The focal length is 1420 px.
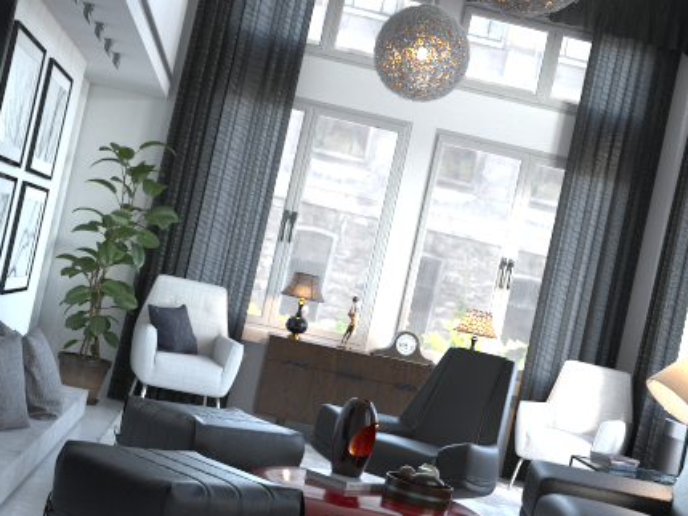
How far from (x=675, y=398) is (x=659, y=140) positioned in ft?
9.10

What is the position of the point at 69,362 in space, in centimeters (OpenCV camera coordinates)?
(-158, 60, 822)

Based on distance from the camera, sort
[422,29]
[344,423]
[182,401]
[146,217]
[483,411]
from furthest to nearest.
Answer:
[182,401]
[146,217]
[422,29]
[483,411]
[344,423]

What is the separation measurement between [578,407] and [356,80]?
2476 mm

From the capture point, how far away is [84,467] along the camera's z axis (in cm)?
421

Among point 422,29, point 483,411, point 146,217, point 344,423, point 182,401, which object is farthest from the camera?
point 182,401

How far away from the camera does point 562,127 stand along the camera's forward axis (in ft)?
29.8

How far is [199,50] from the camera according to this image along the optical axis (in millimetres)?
8823

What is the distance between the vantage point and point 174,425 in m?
5.59

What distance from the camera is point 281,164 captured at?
354 inches

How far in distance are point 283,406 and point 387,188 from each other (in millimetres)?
1567

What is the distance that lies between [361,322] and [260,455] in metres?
3.36

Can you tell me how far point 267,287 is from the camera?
29.4ft

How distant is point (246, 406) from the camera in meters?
8.94

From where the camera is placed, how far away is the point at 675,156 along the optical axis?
9158 millimetres

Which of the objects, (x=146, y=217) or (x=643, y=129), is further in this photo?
(x=643, y=129)

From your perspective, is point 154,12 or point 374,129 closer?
point 154,12

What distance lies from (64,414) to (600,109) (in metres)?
4.13

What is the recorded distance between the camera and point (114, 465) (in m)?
4.14

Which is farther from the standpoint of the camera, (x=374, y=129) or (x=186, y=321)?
(x=374, y=129)

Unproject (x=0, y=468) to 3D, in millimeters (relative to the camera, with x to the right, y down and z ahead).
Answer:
(-1165, 716, 4858)

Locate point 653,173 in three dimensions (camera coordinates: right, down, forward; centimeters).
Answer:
(198, -54, 904)

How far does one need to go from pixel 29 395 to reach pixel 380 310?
3.23 m
